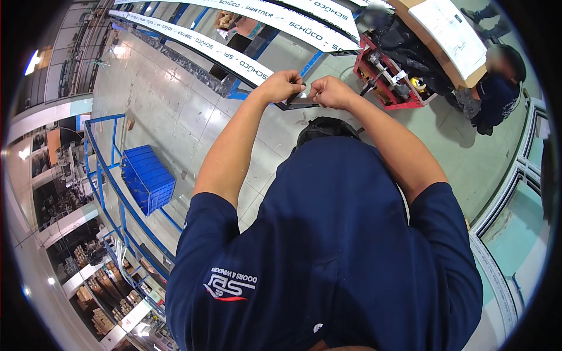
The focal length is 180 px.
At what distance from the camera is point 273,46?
3.705 feet

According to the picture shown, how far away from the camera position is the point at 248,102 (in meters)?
0.362

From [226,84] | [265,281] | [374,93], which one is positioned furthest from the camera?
[374,93]

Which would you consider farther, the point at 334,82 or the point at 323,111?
the point at 323,111

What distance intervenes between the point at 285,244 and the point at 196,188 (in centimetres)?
21.5

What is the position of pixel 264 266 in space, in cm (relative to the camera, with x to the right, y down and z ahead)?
(-1.6, 9.0, 16.9)

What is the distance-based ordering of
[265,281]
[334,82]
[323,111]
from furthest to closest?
1. [323,111]
2. [334,82]
3. [265,281]

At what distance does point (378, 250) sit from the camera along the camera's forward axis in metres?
0.151

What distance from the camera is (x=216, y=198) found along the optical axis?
12.06 inches

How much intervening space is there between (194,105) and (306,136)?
1589 mm

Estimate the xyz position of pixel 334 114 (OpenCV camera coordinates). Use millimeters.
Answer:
(377, -449, 1154)

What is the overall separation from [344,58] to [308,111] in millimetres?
530

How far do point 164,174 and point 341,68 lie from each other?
2.163m

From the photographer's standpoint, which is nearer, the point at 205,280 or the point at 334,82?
the point at 205,280

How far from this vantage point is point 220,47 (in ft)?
1.558

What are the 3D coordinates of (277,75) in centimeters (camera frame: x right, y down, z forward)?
(-0.6, -24.8, 38.0)

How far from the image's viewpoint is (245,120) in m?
0.353

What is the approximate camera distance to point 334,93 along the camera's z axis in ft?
1.194

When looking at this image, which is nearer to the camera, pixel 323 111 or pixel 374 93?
pixel 374 93

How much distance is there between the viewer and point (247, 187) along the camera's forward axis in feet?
5.448

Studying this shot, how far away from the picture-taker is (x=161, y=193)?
1821 mm

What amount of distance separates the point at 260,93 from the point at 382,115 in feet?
0.862

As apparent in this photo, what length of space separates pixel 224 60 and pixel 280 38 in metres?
0.985
